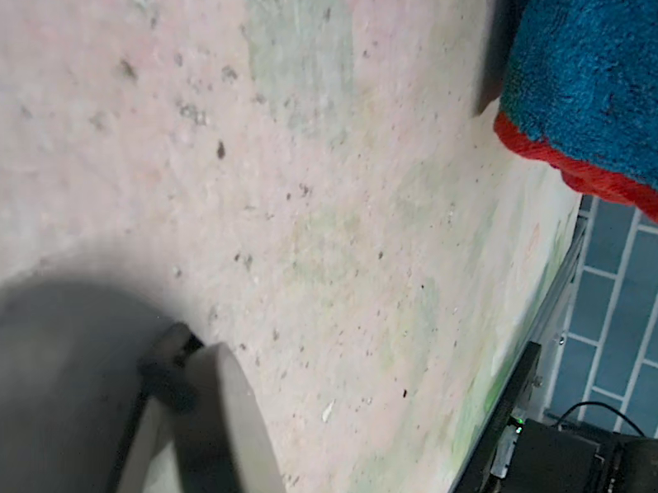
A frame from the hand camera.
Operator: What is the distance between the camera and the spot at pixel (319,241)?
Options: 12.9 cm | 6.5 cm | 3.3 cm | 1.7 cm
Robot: 12.9 cm
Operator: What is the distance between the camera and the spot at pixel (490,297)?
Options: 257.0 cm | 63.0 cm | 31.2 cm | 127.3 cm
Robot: 31.2 cm
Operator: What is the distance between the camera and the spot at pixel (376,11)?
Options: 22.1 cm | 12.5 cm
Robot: 12.5 cm
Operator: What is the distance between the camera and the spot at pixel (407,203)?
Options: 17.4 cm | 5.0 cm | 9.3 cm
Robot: 17.4 cm
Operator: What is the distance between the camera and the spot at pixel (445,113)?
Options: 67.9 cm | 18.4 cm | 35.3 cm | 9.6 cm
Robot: 18.4 cm
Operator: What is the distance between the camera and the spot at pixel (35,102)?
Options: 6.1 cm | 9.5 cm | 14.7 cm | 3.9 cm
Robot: 6.1 cm
